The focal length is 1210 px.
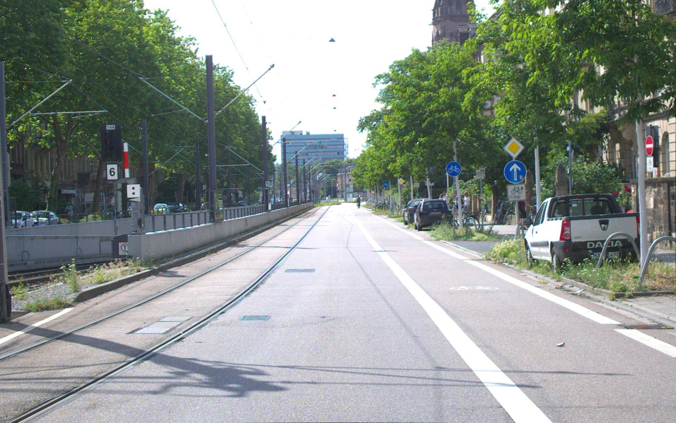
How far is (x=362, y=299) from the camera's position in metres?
18.4

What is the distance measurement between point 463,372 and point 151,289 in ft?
38.1

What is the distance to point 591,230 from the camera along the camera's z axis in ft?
73.1

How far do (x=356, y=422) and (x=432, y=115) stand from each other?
4045 cm

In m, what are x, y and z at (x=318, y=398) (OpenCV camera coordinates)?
(-0.13, 1.45, 9.20)

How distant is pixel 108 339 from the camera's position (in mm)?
13230

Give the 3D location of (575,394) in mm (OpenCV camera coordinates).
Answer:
(1855, 1438, 9347)

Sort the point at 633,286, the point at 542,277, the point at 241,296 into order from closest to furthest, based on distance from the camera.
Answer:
the point at 633,286
the point at 241,296
the point at 542,277

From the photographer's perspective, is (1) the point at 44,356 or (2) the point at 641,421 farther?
(1) the point at 44,356

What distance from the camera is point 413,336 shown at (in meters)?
13.5

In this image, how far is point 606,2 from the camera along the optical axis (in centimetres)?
1892

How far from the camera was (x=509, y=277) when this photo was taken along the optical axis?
23.7 meters

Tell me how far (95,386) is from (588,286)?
1205 cm

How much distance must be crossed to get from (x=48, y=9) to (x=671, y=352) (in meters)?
50.9

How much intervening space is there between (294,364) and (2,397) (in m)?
2.85

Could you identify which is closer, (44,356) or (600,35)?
(44,356)

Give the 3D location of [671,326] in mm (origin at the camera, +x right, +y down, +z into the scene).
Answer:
(4023, 1416, 14452)

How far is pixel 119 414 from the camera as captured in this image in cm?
858

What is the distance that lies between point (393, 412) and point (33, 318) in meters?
9.48

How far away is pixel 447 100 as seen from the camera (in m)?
47.9

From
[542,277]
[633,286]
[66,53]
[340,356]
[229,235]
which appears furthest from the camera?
[66,53]

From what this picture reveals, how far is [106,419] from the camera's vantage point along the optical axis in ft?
27.8

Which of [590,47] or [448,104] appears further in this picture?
[448,104]
